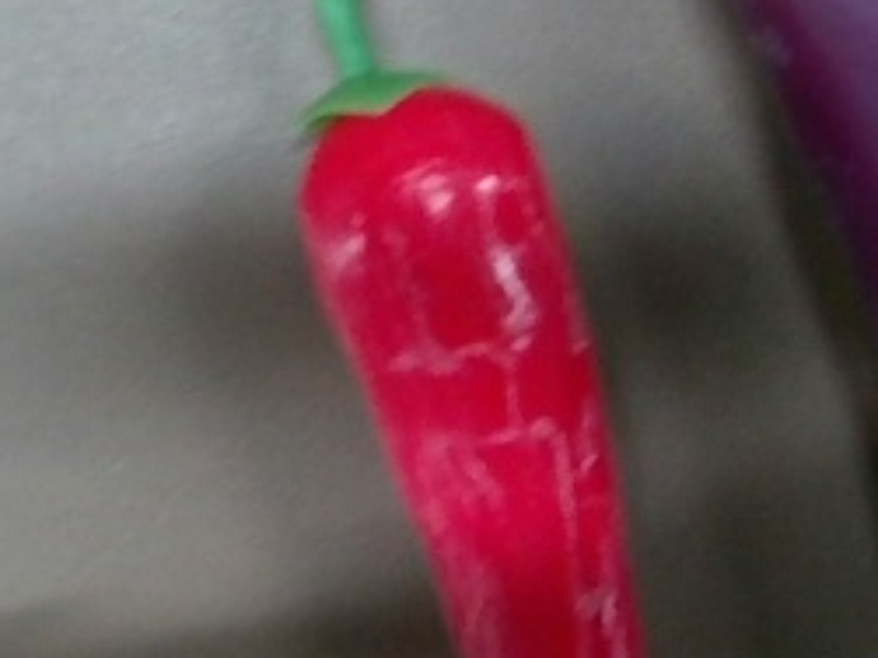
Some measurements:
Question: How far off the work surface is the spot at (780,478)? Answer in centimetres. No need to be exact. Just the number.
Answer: 0

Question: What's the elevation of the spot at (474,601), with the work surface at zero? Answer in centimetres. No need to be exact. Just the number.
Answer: 2

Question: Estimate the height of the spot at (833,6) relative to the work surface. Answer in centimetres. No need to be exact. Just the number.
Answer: 3

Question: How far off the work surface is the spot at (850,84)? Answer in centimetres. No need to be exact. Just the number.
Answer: 3

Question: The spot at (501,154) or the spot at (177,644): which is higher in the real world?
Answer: spot at (501,154)

